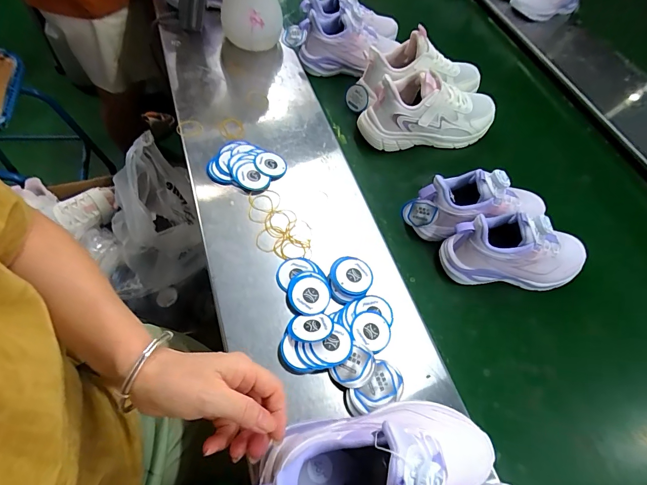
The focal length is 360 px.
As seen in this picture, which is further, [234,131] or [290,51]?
[290,51]

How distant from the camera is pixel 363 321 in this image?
0.429 meters

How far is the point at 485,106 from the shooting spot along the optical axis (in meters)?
0.645

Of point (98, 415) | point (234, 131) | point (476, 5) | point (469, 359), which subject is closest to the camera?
point (98, 415)

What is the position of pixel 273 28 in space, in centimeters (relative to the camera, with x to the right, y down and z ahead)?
(-9.4, -40.0, 67.3)

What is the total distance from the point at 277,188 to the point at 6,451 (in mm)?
389

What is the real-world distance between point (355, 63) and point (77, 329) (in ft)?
2.100

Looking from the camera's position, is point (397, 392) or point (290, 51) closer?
point (397, 392)

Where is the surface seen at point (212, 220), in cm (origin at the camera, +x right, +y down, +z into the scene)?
(-14.7, -3.0, 47.6)

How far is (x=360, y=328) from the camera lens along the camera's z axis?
425 millimetres

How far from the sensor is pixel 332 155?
566mm

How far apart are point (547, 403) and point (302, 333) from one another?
13.00 inches

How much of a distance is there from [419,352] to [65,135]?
4.286 feet

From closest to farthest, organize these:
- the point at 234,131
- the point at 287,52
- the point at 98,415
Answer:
the point at 98,415
the point at 234,131
the point at 287,52

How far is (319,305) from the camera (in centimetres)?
43.3

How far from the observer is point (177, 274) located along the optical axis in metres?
0.813

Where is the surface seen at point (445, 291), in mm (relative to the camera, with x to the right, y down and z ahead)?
(176, 71, 522)

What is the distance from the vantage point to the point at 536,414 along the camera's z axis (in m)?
0.446

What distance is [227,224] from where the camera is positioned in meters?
0.478

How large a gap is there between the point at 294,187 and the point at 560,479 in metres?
0.489

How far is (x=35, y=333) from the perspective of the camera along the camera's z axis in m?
0.240

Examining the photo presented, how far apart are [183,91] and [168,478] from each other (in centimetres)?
56.9

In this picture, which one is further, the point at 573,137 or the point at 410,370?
the point at 573,137
